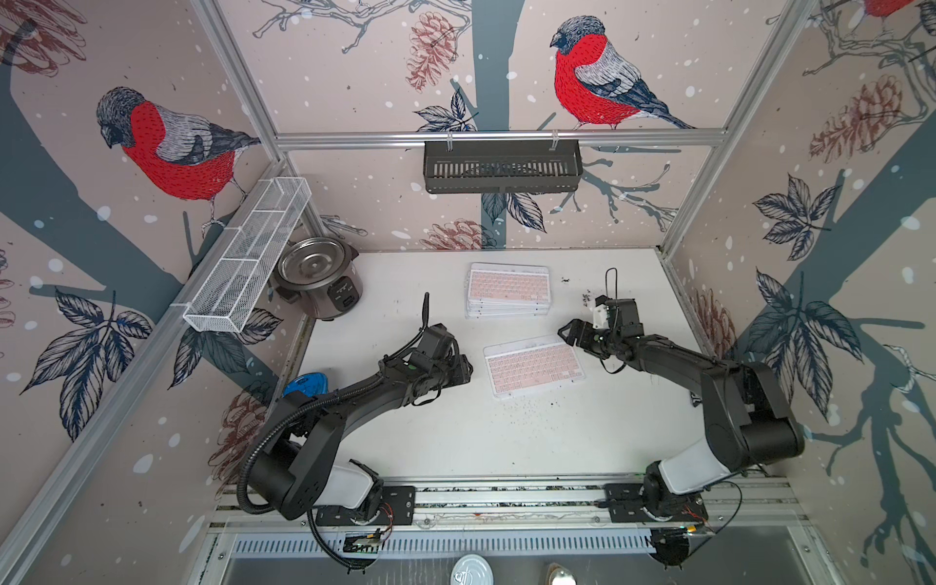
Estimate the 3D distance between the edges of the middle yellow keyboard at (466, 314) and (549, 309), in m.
0.25
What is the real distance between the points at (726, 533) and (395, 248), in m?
1.15
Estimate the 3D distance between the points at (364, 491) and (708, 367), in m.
0.60
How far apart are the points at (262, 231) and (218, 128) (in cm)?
23.5
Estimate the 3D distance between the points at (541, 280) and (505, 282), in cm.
11.4
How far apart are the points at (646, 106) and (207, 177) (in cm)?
104.5
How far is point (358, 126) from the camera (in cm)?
93.9
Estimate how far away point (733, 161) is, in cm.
96.5
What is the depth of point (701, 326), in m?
1.09
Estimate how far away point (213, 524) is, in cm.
73.5
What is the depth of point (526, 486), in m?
0.78
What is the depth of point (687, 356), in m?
0.58
